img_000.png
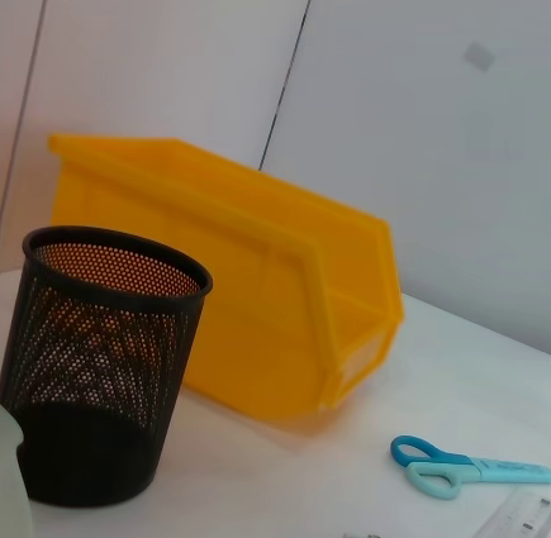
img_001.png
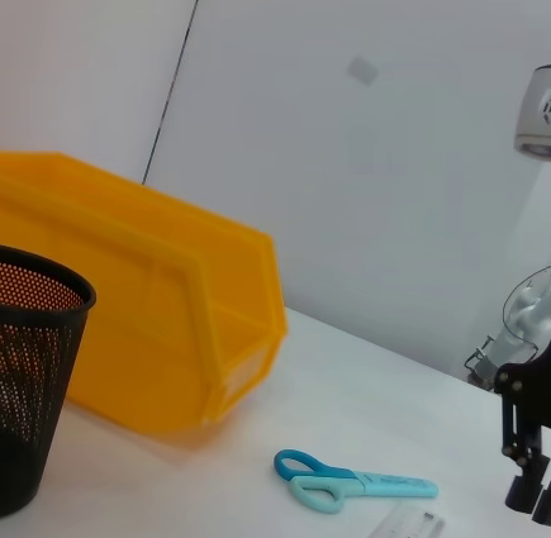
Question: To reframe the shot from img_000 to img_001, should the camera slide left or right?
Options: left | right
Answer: right

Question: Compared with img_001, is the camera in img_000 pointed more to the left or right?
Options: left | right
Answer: left

